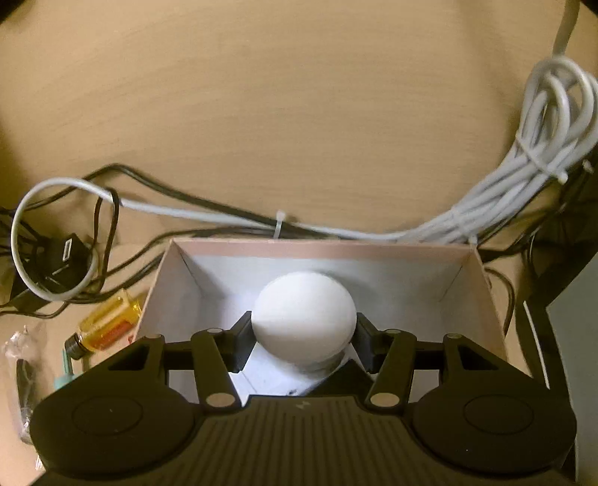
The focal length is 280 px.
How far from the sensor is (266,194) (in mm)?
204

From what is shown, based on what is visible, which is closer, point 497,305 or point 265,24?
point 265,24

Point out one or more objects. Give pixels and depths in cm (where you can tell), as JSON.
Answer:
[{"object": "tabletop", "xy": [261, 111], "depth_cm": 15.5}, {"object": "white ball", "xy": [303, 317], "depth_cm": 12.5}, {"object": "pink box", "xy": [486, 297], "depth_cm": 13.7}, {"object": "white cable", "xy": [76, 182]}]

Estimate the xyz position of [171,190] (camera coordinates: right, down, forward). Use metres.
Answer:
(-0.099, -0.048, 0.191)

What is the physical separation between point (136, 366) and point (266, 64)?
0.158 meters

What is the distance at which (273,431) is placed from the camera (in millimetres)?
47

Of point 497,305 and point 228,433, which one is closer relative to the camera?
point 228,433

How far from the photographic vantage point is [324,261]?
16.8 cm

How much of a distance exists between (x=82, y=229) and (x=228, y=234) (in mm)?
181

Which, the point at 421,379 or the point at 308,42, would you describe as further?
the point at 421,379

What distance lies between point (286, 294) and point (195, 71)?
0.459 feet

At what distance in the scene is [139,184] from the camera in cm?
19.4

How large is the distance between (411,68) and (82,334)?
0.300 metres

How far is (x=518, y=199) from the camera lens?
13.8 centimetres

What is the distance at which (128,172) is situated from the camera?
0.593 ft

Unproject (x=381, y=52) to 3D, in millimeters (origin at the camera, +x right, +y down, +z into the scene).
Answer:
(44, -112, 122)

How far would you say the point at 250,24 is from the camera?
0.112m

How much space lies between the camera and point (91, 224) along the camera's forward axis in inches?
9.14
